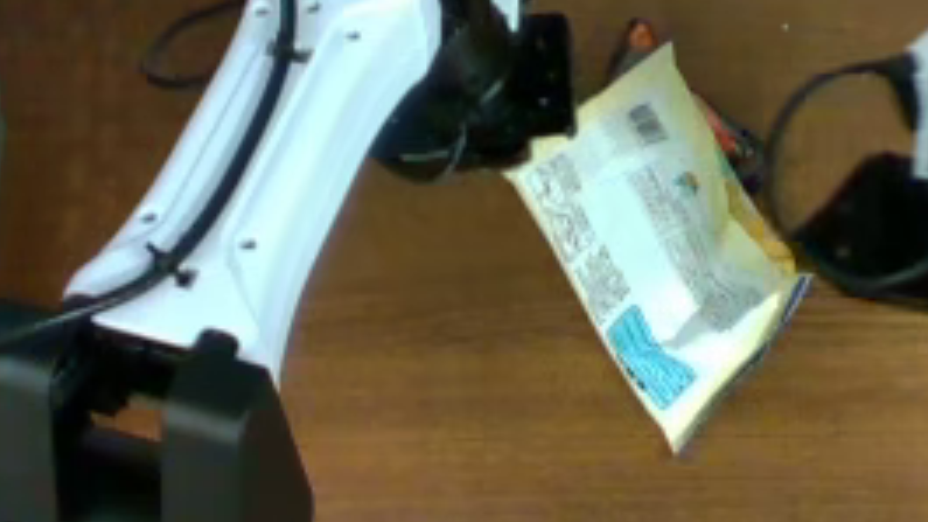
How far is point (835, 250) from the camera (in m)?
0.831
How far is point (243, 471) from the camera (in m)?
0.484
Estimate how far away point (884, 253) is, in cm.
72.0
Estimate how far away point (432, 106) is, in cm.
73.7
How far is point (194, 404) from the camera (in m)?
0.480
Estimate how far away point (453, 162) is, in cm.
78.3
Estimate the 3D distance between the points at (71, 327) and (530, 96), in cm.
31.8
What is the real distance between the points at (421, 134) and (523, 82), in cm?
5.5
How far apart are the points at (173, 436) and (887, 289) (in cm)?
34.7
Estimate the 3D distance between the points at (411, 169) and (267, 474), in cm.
30.1
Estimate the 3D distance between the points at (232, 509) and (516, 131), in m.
0.312
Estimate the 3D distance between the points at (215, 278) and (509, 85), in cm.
26.9
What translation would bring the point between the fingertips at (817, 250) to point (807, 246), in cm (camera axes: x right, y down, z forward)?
-0.7, -0.2, -1.3
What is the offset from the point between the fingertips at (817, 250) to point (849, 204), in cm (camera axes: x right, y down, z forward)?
1.0, -2.2, -5.0
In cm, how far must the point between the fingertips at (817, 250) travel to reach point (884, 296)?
10.1
